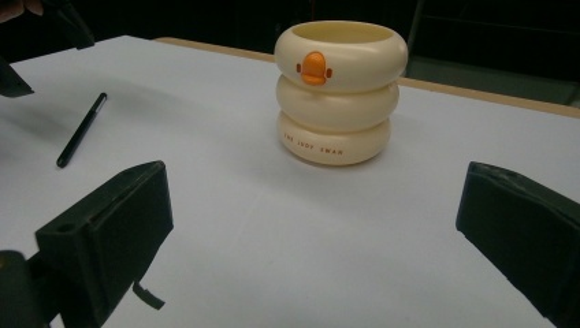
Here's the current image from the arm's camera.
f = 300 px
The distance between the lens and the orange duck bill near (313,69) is 199 mm.
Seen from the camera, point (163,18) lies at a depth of 1356 mm.
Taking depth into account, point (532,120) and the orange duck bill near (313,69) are 279 mm apart.
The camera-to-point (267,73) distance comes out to 445 mm.
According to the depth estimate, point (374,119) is 225 mm from the camera.
